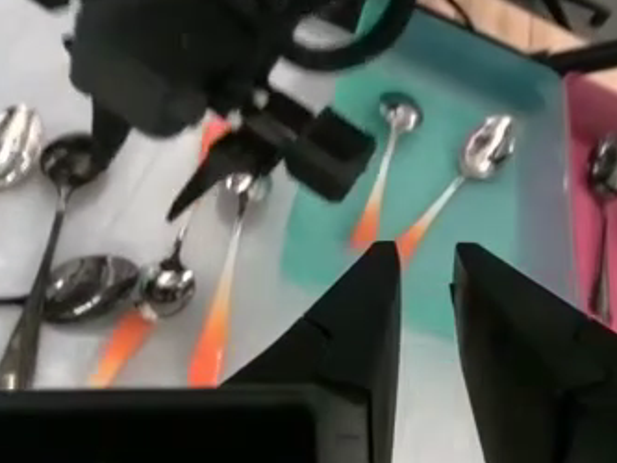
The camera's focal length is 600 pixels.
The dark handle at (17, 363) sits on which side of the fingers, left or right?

The answer is left.

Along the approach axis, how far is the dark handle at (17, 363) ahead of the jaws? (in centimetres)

About 14 centimetres along the axis.

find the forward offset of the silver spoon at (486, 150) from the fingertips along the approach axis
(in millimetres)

Something like 368 millimetres.

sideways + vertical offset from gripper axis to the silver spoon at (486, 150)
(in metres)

Aligning the claw with the silver spoon at (486, 150) in the tool frame takes 0.08 metres right and 0.10 metres down.

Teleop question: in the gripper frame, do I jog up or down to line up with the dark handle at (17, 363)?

For pointing at the dark handle at (17, 363), the required vertical shift in the gripper's frame is down.

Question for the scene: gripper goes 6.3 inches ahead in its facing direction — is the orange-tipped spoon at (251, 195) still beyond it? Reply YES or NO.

YES.

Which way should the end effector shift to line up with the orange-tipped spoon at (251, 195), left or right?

The answer is left.

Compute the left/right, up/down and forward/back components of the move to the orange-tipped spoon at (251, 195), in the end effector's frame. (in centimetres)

Go 9 centimetres left, 10 centimetres down and 27 centimetres forward.

